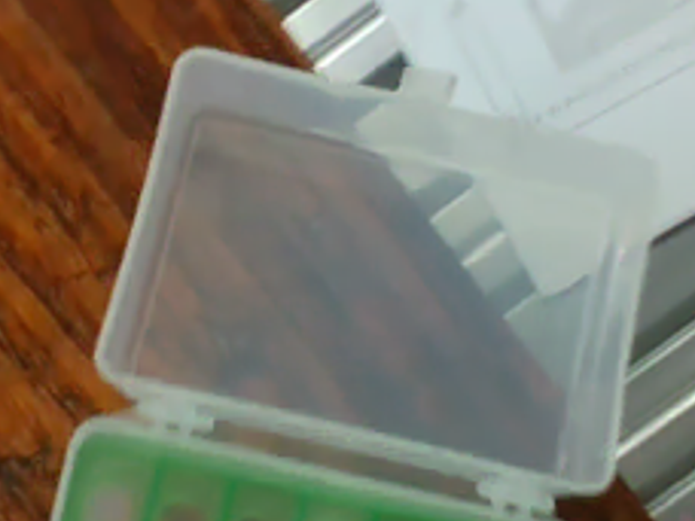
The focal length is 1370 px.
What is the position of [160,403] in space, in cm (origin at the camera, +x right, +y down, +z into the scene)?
(-4.6, 3.5, 33.8)

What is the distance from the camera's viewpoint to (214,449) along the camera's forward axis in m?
0.32

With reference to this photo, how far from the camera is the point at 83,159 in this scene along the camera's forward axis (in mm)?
441

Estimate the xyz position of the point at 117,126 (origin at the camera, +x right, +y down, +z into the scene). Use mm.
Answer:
(-74, -43, 441)

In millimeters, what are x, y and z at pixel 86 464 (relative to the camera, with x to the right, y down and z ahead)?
(-59, 46, 313)

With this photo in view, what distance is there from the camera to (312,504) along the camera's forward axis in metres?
0.32

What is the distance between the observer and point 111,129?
441mm

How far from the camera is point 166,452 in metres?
0.31

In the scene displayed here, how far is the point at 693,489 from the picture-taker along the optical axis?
0.45 metres

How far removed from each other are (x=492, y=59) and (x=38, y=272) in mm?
161

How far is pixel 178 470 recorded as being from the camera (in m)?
0.31

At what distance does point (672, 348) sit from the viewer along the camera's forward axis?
17.60 inches

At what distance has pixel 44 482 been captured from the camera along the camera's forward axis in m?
0.45
